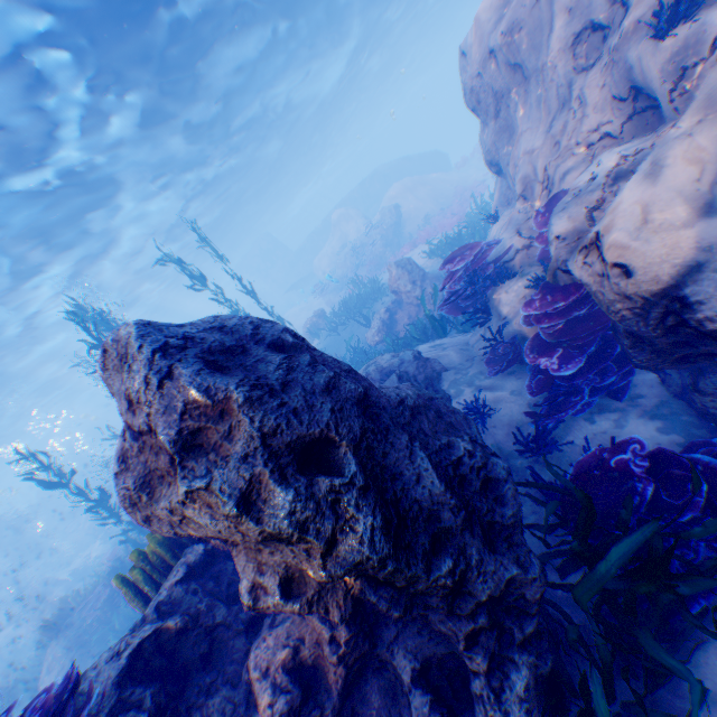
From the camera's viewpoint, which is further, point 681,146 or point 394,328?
point 394,328

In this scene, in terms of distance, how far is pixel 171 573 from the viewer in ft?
13.5

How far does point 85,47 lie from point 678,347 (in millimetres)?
15611

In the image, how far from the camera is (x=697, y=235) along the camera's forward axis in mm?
3123

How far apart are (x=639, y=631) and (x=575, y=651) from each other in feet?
1.61

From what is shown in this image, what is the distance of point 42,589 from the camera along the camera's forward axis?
19.3 metres

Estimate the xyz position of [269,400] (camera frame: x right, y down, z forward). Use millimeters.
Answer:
(-671, 317, 2701)

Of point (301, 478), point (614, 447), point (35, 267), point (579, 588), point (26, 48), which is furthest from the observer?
point (35, 267)

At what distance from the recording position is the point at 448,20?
40.7 meters

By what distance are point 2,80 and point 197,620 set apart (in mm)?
13622

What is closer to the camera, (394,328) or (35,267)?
(394,328)

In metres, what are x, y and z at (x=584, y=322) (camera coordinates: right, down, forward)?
(3.05, -0.49, 4.84)

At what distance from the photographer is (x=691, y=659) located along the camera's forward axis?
8.89 ft

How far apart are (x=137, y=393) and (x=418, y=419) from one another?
2434 millimetres

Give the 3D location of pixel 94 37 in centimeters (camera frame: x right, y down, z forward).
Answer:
(-753, -916, 1023)

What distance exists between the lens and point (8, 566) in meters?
28.3

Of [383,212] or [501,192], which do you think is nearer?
[501,192]

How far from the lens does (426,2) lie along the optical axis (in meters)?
29.9

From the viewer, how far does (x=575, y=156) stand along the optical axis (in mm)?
6180

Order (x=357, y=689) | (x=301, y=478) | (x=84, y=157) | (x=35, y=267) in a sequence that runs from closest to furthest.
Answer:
(x=301, y=478) < (x=357, y=689) < (x=84, y=157) < (x=35, y=267)

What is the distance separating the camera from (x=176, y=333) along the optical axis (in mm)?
3002

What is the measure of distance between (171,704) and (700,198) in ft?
20.8

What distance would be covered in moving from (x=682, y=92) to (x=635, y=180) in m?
2.28
